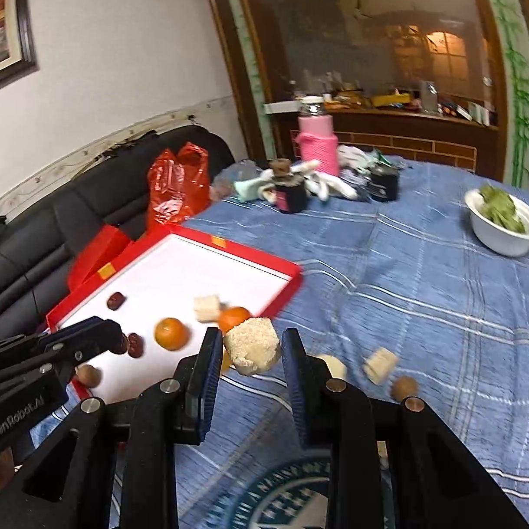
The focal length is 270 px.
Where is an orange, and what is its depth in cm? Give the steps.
Location: (172, 335)
Endpoints: (158, 322), (182, 346)
Apparent size = √((182 - 158)² + (346 - 322)²) = 34 px
Actual size ≈ 3.4 cm
Depth = focal length · actual size / apparent size = 270 · 3.4 / 34 = 27.0 cm
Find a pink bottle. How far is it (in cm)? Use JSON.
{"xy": [316, 141], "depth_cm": 47.9}
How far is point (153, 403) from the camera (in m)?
0.065
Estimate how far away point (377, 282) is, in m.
0.276
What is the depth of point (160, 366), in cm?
24.8
